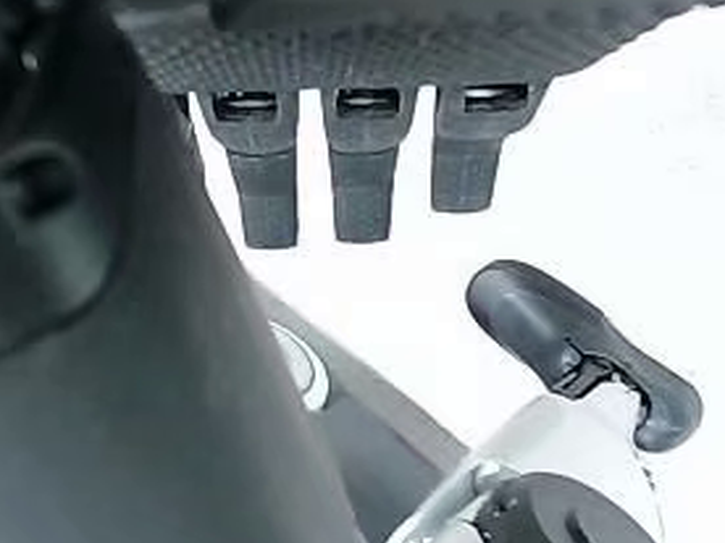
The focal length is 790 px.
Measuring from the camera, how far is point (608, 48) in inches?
3.26

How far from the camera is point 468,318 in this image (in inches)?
26.30

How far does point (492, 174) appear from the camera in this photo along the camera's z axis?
0.166 m

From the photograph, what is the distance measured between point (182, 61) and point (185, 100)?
38mm

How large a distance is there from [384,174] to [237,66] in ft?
0.308

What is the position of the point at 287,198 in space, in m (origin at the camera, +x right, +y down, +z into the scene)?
(-0.017, -0.016, 0.174)

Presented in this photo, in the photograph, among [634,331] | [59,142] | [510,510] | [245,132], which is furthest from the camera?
[634,331]

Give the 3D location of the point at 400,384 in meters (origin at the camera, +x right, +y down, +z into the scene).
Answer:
(0.032, 0.099, 0.693)

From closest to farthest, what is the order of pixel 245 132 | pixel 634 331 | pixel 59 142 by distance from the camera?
1. pixel 59 142
2. pixel 245 132
3. pixel 634 331

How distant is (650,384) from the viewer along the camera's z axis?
2.041ft

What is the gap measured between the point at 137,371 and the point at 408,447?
2.156 ft

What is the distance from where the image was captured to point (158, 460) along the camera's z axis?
5.9 centimetres

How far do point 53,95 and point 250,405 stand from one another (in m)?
0.030

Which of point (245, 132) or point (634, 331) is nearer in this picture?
point (245, 132)

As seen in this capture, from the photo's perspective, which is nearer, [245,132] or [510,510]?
[245,132]

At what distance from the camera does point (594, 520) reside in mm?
339

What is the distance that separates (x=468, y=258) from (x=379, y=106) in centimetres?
51.2

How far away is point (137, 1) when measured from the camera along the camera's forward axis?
0.198ft

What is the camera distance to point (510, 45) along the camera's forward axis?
3.14 inches

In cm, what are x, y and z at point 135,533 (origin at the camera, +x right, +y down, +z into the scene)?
(-1.8, 2.1, 6.0)

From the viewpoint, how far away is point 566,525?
32.1cm

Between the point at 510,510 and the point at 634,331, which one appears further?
the point at 634,331
